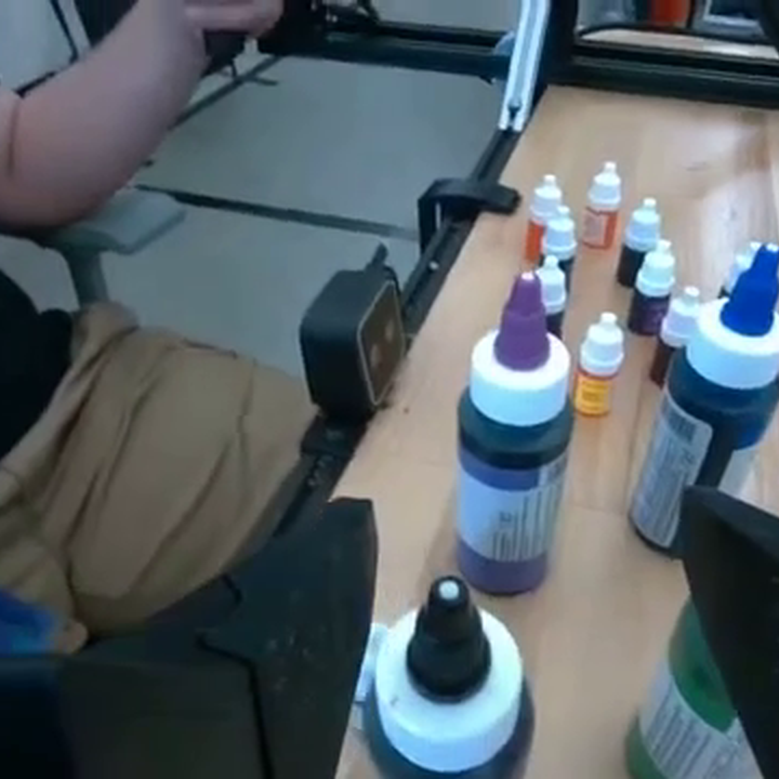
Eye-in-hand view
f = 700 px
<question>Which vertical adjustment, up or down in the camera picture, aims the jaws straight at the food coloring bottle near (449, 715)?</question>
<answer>down</answer>
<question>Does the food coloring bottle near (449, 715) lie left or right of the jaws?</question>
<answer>left</answer>
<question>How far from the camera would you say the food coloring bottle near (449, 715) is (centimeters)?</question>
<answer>around 12.7 centimetres</answer>
